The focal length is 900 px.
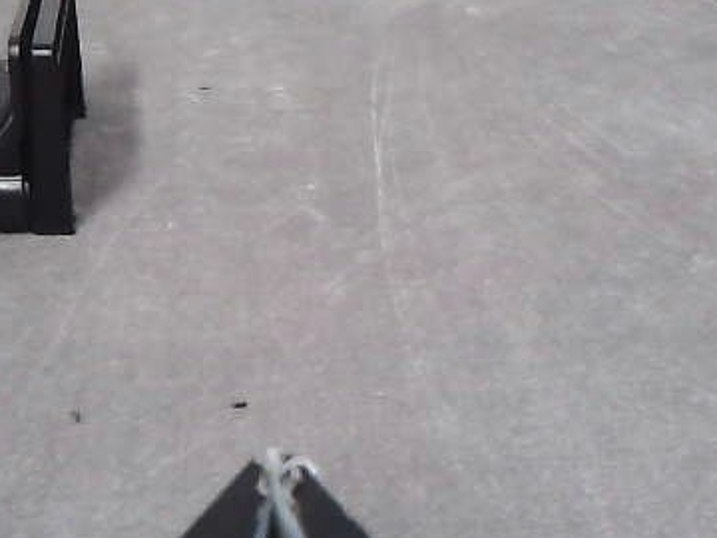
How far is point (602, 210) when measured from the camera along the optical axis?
416mm

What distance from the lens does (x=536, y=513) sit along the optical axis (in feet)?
0.877

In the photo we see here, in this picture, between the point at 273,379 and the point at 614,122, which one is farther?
the point at 614,122

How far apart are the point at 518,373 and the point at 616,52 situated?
1.059ft

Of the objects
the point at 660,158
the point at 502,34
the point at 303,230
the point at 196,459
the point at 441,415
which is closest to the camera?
the point at 196,459

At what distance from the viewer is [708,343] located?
1.127 feet

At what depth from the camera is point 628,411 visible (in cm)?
30.9

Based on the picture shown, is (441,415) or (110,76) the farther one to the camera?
(110,76)

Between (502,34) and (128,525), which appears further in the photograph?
(502,34)

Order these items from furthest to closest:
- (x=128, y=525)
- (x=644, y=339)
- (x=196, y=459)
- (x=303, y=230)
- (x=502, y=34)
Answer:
1. (x=502, y=34)
2. (x=303, y=230)
3. (x=644, y=339)
4. (x=196, y=459)
5. (x=128, y=525)

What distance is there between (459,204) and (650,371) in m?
0.120

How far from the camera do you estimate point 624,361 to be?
32.9 cm

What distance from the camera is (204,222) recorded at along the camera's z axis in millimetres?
377

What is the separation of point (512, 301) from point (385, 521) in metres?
0.123

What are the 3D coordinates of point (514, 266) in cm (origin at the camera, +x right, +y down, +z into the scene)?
(6.3, -0.1, 37.4)

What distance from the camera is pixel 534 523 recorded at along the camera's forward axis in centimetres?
26.4

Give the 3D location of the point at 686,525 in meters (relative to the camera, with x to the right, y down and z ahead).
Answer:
(0.096, 0.075, 0.271)

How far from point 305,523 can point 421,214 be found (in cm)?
30.0

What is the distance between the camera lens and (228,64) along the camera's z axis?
509 millimetres

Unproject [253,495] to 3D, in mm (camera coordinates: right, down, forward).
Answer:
(-13, 29, 113)

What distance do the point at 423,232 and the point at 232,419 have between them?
0.139 meters

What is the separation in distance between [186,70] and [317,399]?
0.268 meters

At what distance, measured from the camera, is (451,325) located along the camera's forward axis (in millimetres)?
337
